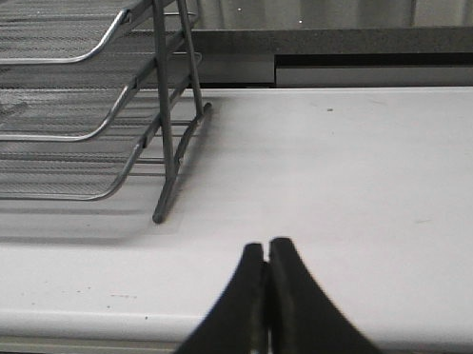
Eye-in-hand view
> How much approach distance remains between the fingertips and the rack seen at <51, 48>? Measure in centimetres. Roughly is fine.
Something like 32 cm.
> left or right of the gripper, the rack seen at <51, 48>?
My answer: left.
